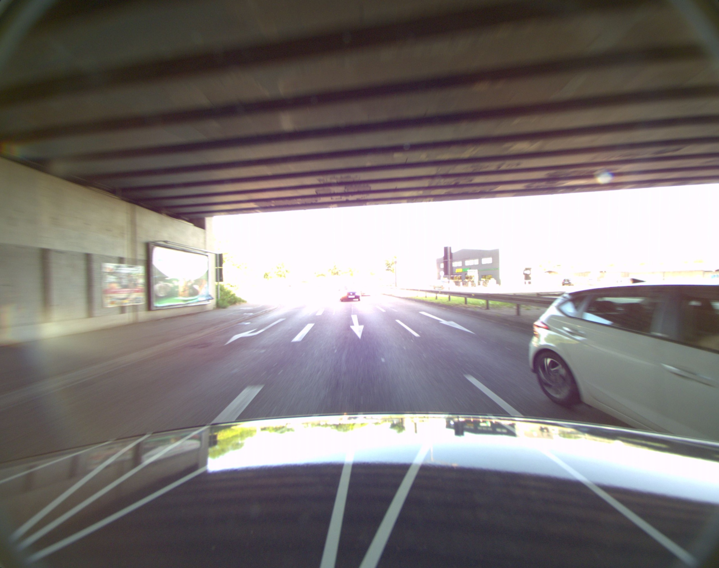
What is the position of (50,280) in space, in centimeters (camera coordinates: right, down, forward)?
(-847, -17, 690)

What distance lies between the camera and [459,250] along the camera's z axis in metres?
56.5

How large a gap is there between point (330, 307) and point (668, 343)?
51.1 ft

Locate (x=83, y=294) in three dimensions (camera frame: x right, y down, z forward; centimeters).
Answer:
(-846, 24, 769)

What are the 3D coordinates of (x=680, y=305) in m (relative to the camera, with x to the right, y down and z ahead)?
(2.57, 0.15, 2.03)

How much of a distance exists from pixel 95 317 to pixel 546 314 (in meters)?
11.9

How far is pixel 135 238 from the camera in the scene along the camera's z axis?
31.2 feet

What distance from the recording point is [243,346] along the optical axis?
703 cm

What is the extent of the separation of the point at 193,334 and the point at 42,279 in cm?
379

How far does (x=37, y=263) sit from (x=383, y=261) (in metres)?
58.6

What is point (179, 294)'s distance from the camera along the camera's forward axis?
1162cm

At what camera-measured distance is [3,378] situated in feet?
14.4

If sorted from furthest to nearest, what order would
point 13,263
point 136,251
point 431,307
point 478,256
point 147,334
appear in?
point 478,256 → point 431,307 → point 136,251 → point 147,334 → point 13,263

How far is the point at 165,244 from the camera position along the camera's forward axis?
10.1m

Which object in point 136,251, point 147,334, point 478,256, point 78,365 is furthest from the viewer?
point 478,256

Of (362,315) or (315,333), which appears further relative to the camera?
(362,315)

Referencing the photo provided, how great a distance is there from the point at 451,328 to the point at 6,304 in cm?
1176

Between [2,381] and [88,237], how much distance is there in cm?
541

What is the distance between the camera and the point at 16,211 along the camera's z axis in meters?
6.26

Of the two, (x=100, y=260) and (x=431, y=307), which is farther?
(x=431, y=307)

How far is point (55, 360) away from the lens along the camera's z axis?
5401mm

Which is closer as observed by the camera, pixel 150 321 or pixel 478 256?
pixel 150 321

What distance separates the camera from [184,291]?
11.9 m
